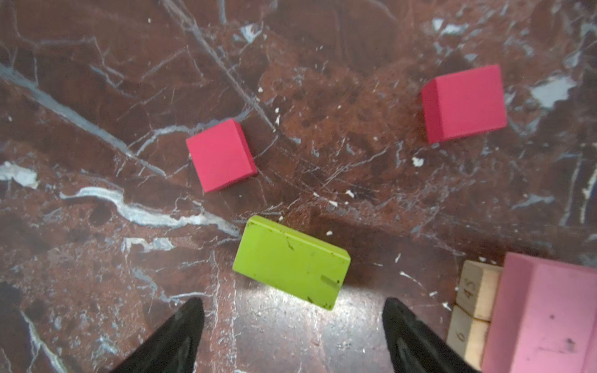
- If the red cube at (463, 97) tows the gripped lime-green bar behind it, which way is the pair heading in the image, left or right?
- Right
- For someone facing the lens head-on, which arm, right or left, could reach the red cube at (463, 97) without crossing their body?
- Left
